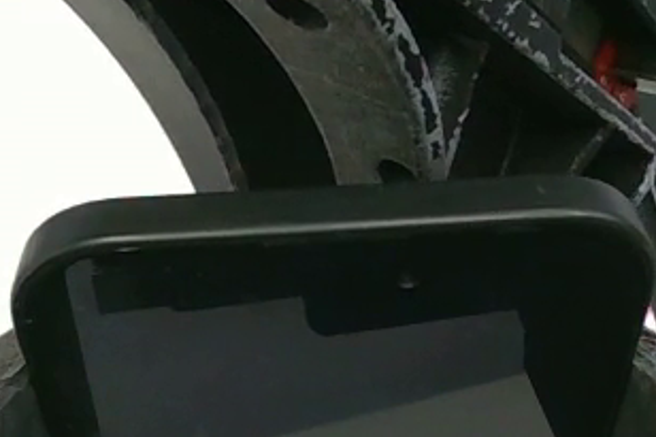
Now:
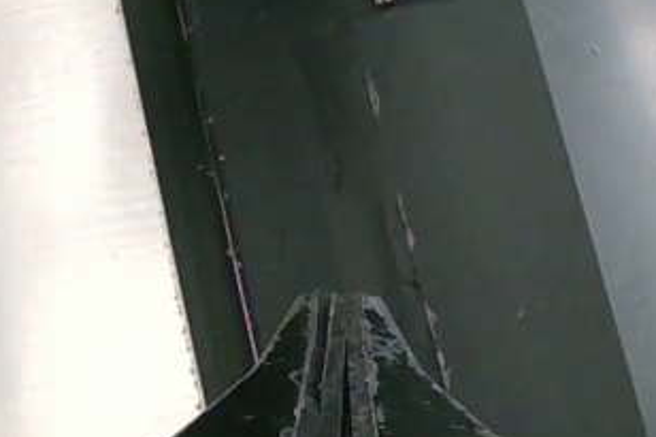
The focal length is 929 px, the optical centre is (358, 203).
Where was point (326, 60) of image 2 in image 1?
out of view
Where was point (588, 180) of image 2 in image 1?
out of view
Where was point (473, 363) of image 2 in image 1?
out of view
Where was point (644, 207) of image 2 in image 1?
out of view
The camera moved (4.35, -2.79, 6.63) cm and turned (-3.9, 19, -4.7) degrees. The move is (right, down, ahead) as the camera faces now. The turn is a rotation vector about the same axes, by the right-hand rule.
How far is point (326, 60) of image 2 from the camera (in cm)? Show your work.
In image 1: out of view, so can't triangulate
Depth ≈ 34.4 cm
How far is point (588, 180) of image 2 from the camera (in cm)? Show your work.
In image 1: out of view, so can't triangulate
Depth ≈ 35.2 cm
